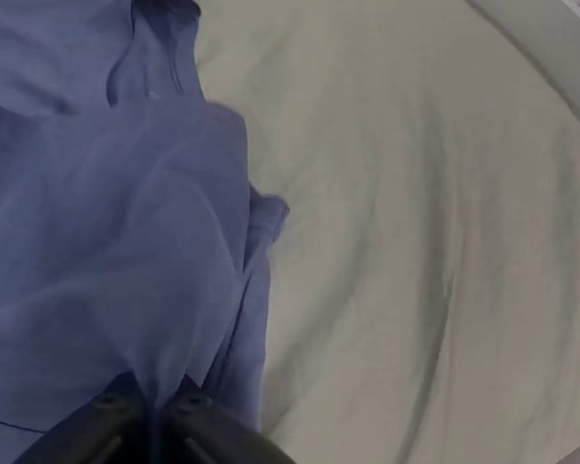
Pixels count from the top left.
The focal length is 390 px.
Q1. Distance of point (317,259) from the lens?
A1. I'd estimate 6.9 inches.

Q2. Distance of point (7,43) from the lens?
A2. I'd estimate 8.8 inches.

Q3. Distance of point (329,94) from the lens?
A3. I'd estimate 9.0 inches.

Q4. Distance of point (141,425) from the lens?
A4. I'd estimate 3.1 inches.

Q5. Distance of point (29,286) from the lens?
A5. I'd estimate 5.1 inches.

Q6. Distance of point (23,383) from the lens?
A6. I'd estimate 4.5 inches.

